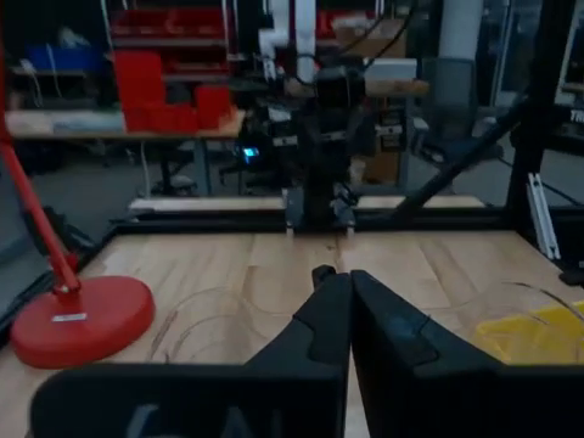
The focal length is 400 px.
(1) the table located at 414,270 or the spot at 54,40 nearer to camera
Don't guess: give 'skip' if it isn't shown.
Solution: the table located at 414,270
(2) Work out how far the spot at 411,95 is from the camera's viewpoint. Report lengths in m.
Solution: 2.14 metres
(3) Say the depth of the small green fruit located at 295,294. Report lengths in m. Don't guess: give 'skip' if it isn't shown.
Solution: skip
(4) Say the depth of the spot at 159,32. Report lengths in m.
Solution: 3.66 metres
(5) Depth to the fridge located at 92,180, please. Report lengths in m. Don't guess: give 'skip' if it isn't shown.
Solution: skip
